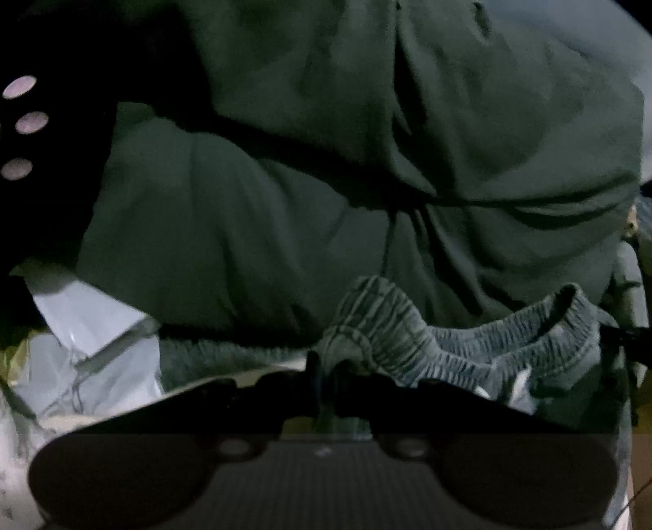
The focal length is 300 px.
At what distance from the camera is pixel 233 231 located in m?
0.22

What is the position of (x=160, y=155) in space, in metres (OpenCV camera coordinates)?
(-0.122, -0.097, 0.181)

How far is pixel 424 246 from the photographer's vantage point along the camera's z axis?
265 millimetres

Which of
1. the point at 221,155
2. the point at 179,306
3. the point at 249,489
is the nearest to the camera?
the point at 249,489

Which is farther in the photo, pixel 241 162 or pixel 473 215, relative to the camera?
pixel 473 215

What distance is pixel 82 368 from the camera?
0.19 metres

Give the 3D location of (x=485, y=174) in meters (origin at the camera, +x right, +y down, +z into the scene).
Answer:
(0.136, -0.099, 0.223)

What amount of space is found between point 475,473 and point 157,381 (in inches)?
11.24

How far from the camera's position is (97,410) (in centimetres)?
19.6

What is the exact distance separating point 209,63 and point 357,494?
0.23 metres

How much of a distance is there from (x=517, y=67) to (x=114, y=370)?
1.481 feet

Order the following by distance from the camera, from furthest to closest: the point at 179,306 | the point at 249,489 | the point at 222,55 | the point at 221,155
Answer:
the point at 179,306, the point at 221,155, the point at 222,55, the point at 249,489

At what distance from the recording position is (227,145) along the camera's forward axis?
0.20 meters

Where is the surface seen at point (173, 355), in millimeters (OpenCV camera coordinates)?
(-155, 67, 274)

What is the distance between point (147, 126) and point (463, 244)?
0.29 m

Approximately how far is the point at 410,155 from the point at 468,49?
105mm

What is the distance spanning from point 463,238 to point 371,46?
0.19m

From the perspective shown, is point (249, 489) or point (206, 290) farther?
point (206, 290)

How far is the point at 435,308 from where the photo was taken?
312 mm

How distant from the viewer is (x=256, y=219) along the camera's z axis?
217 mm

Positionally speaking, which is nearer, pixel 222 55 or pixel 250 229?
pixel 222 55

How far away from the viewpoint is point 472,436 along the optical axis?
60 mm

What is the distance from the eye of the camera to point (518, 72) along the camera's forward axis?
0.549ft
